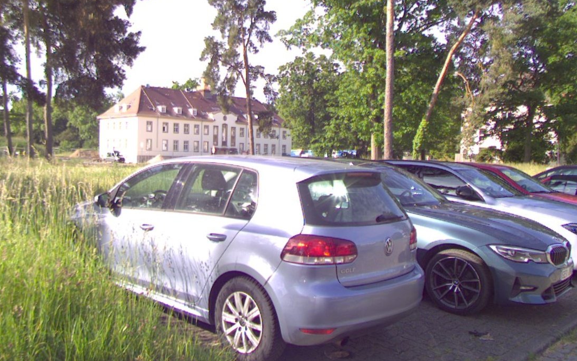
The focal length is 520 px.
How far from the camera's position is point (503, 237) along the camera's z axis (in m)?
5.37

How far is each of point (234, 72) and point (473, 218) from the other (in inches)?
2330

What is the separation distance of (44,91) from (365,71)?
43.9 m

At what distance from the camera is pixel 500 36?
48.5m

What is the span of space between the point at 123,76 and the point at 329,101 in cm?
7202

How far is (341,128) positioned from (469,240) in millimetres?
76079

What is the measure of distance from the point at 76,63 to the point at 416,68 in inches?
2172

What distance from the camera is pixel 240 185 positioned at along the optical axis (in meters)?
4.10

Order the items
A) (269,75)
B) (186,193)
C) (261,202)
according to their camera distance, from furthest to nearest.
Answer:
(269,75), (186,193), (261,202)

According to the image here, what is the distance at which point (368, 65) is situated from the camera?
51850 millimetres

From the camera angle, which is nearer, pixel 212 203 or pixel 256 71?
pixel 212 203

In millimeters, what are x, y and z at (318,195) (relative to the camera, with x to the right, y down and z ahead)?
(199, 98, 3646)

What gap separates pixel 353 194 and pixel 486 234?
1.53 m

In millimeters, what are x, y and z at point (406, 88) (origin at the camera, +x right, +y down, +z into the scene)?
(11712, -9033, 54499)

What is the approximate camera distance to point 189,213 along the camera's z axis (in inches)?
168

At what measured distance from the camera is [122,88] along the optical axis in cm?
847

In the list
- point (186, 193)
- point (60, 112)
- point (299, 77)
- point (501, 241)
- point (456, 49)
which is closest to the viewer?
point (186, 193)

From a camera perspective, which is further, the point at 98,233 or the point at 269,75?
the point at 269,75

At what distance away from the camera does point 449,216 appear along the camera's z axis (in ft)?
18.6

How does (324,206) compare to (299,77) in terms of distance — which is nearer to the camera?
(324,206)

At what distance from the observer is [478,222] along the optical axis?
5537mm

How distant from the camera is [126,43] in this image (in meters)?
8.93

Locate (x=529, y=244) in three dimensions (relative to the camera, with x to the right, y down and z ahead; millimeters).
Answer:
(2283, 586, 5361)
